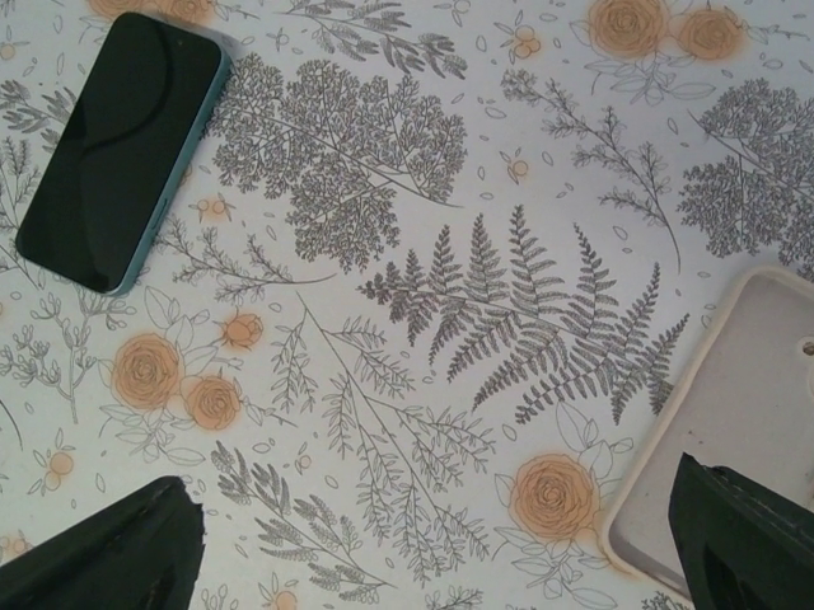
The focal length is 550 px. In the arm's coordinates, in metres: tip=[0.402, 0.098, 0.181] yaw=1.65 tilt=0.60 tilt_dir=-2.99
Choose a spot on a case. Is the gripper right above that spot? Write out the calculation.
Case: at (779, 394)
Going straight down, the gripper lands at: (470, 434)
Offset right in the image ≈ 0.142 m
Offset up in the image ≈ 0.017 m
Image right, in the arm's axes = (cos(yaw), sin(yaw)) = (cos(1.65), sin(1.65)) = (-0.079, 0.997)
Image up, in the arm's axes = (-sin(yaw), cos(yaw)) = (-0.997, -0.079)
Move = offset right × image right + offset up × image up = 0.142 × (-0.079, 0.997) + 0.017 × (-0.997, -0.079) = (-0.028, 0.140) m
New position = tip + move = (0.402, 0.098) + (-0.028, 0.140) = (0.374, 0.238) m
Length of the move = √((-0.028)² + 0.140²) = 0.143 m
Lined up (within 0.02 m)? 0.143 ≥ 0.02, so no
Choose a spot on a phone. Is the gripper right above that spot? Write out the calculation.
Phone: at (141, 111)
Going straight down, the gripper lands at: (470, 434)
Offset right in the image ≈ -0.170 m
Offset up in the image ≈ 0.169 m
Image right, in the arm's axes = (cos(yaw), sin(yaw)) = (cos(1.65), sin(1.65)) = (-0.079, 0.997)
Image up, in the arm's axes = (-sin(yaw), cos(yaw)) = (-0.997, -0.079)
Move = offset right × image right + offset up × image up = -0.170 × (-0.079, 0.997) + 0.169 × (-0.997, -0.079) = (-0.155, -0.183) m
New position = tip + move = (0.402, 0.098) + (-0.155, -0.183) = (0.247, -0.085) m
Length of the move = √((-0.155)² + (-0.183)²) = 0.240 m
Lined up (within 0.02 m)? 0.240 ≥ 0.02, so no
